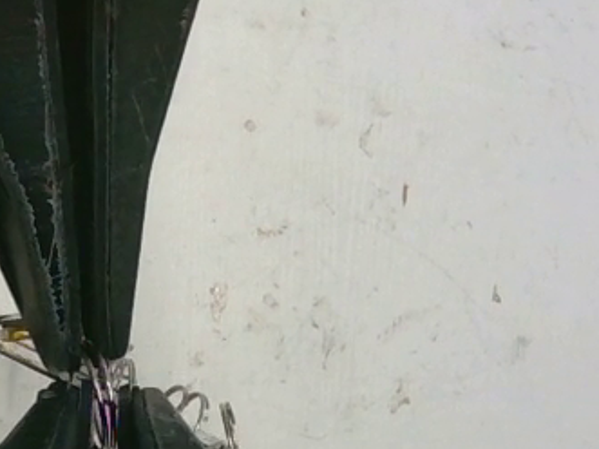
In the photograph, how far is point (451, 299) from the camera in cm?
52.1

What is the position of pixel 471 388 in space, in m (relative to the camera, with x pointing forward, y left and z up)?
(0.524, -0.106, -0.104)

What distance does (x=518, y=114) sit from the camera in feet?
1.831

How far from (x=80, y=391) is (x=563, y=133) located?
50.0 centimetres

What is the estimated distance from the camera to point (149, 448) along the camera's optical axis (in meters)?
0.103

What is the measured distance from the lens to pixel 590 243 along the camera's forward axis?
58.3cm

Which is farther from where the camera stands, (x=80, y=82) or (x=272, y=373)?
(x=272, y=373)

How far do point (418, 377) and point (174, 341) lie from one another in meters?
0.163

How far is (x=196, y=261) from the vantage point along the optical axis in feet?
1.428

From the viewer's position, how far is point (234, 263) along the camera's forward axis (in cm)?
44.7

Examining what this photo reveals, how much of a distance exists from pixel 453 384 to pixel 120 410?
0.409 meters

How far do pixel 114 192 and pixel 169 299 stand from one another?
31.2 centimetres

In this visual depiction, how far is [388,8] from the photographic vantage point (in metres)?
0.513

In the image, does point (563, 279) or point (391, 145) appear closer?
point (391, 145)

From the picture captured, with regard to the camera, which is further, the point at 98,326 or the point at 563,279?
the point at 563,279

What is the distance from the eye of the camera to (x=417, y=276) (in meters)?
0.509

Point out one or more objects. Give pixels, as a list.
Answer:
- thin silvery-grey wire keyring (100,390)

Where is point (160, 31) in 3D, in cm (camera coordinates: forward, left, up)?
(11.1, 2.0, 2.7)
